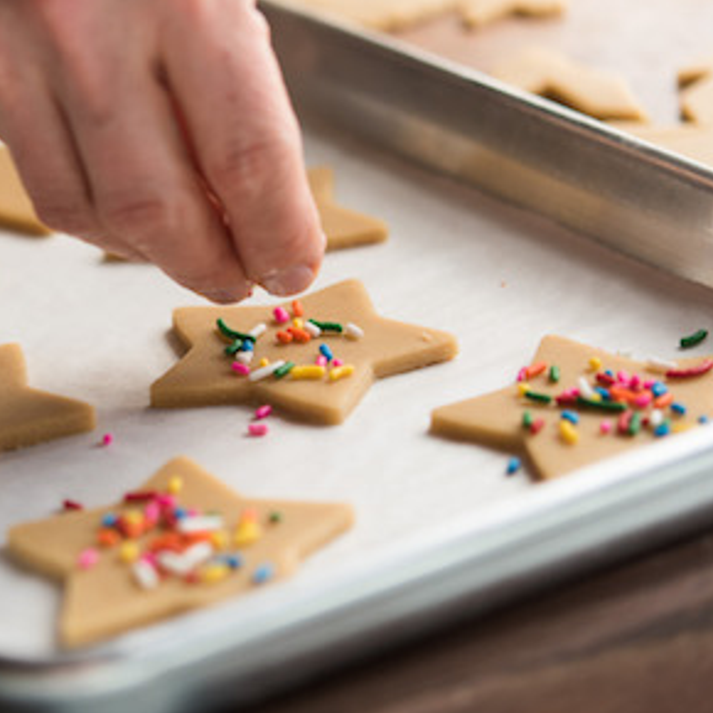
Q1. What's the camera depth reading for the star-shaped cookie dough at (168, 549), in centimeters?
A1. 61.8

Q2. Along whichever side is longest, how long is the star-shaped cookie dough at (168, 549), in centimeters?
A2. 7.6

